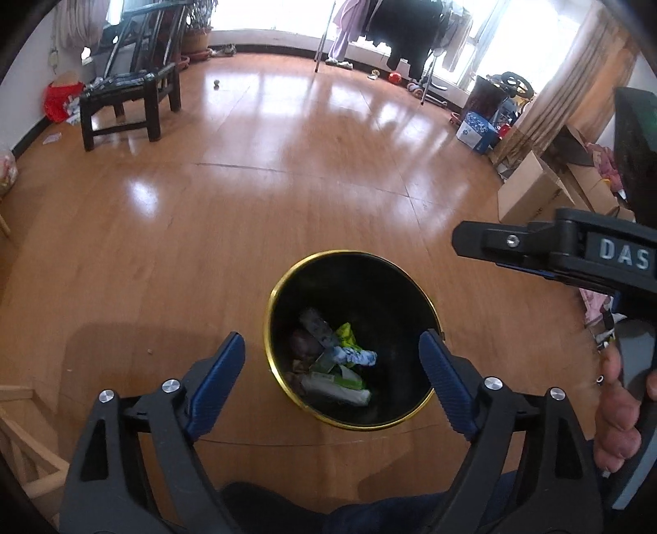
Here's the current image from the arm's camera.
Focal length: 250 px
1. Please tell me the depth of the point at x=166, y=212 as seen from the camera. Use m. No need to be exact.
About 0.62 m.
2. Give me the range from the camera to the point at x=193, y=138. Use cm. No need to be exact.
Maybe 84 cm.
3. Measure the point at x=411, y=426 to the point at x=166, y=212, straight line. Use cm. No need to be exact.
They're about 87 cm apart.
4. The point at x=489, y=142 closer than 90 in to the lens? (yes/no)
yes
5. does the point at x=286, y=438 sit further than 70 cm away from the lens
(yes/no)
no
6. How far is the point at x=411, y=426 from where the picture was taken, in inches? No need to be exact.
Somewhere near 19 in.
